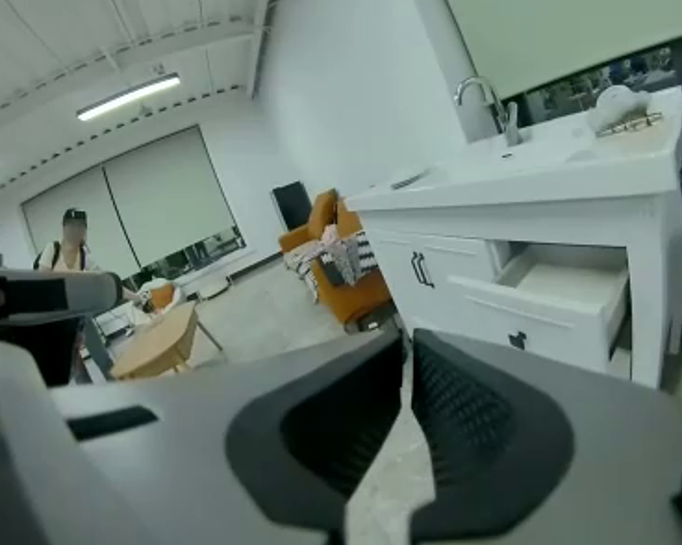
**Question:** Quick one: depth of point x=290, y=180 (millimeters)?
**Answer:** It's about 4650 millimeters away.

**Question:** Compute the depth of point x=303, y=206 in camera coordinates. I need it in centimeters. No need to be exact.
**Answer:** About 399 centimeters from the camera.

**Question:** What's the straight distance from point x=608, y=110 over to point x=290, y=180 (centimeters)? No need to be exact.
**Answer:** Around 469 centimeters, point to point.

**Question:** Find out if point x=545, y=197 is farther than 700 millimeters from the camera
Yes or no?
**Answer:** no

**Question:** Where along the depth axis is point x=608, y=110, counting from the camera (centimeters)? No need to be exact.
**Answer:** Point x=608, y=110 sits about 37 centimeters away.

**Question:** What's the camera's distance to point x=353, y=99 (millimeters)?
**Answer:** Somewhere near 1594 millimeters.

